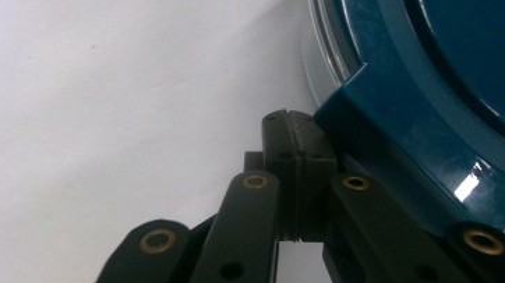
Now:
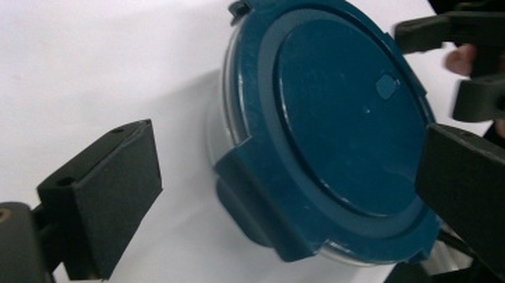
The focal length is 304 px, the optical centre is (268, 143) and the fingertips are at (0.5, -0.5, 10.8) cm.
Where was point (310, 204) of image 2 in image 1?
[480, 159]
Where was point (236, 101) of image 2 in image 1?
[336, 9]
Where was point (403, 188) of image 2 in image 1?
out of view
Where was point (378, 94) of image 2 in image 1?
out of view
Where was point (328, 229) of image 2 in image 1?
out of view
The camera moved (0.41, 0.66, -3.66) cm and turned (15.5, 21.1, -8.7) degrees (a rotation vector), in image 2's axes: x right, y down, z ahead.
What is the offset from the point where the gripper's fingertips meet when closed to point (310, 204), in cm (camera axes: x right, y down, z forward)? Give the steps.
Match in image 1: (480, 159)
Lens distortion: small
Corrected for the turn = (480, 159) rotated by (-15.5, -21.1, 8.7) degrees = (340, 257)
Parallax in y = 257 − 204 = 53 px
Pixels from centre = 257 − 143 = 114 px
Depth = (focal length × move down − pixels from centre × move ahead) / parallax = (304 × 0.66 − 114 × (-3.66)) / 53 = (200.64 − (-417.24)) / 53 = 617.88 / 53 = 11.7 cm
Right of the camera = (x − centre x) × depth / focal length = (310 − 268) × 11.7 / 304 = 1.6 cm
Down from the camera = (y − centre y) × depth / focal length = (204 − 143) × 11.7 / 304 = 2.3 cm
Offset = (right, down, depth) − fingertips = (1.6, 2.3, 11.7) − (0.5, -0.5, 10.8) = (1.1, 2.8, 0.9) cm
Between the fingers? no
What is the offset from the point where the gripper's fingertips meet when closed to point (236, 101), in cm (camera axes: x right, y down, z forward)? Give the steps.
Match in image 1: (336, 9)
Lens distortion: small
Corrected for the turn = (336, 9) rotated by (-15.5, -21.1, 8.7) degrees = (233, 103)
Parallax in x = 233 − 236 = -3 px, too small to triangulate
Depth ≈ 11.7 cm
Right of the camera = (x − centre x) × depth / focal length = (236 − 268) × 11.7 / 304 = -1.2 cm
Down from the camera = (y − centre y) × depth / focal length = (101 − 143) × 11.7 / 304 = -1.6 cm
Offset = (right, down, depth) − fingertips = (-1.2, -1.6, 11.7) − (0.5, -0.5, 10.8) = (-1.7, -1.1, 0.9) cm
Between the fingers? maybe
